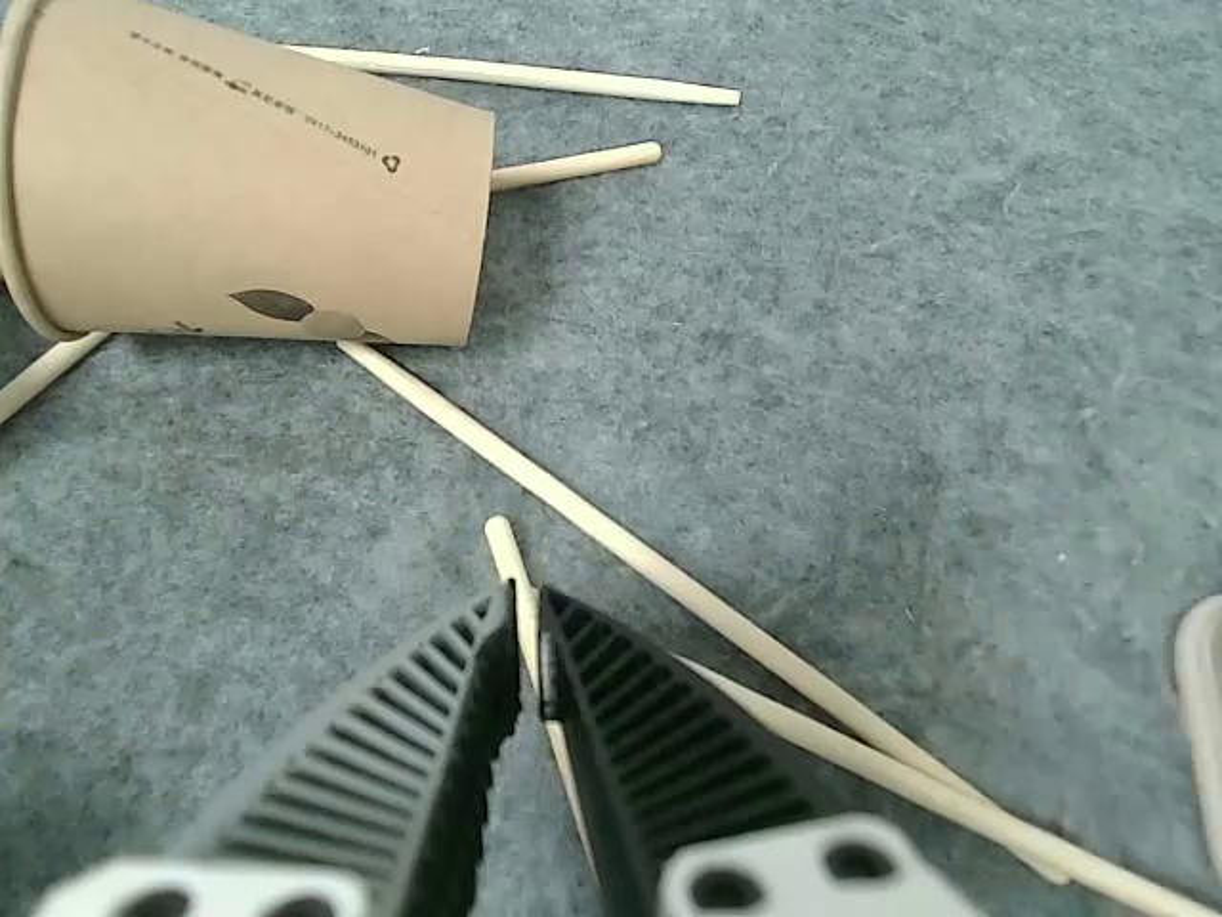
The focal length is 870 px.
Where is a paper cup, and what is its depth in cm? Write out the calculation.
Location: (231, 191)
Opposite edges: (243, 335), (246, 39)
Span in pixels = sqrt((246 - 243)^2 + (335 - 39)^2) = 296 px
True span: about 4.7 cm
Depth = focal length * true span / span in pixels = 870 * 4.7 / 296 = 13.8 cm
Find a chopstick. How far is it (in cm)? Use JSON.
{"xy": [508, 562], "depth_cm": 15.5}
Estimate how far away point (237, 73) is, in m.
0.134
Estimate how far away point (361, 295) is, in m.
0.148
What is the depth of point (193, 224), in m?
0.135
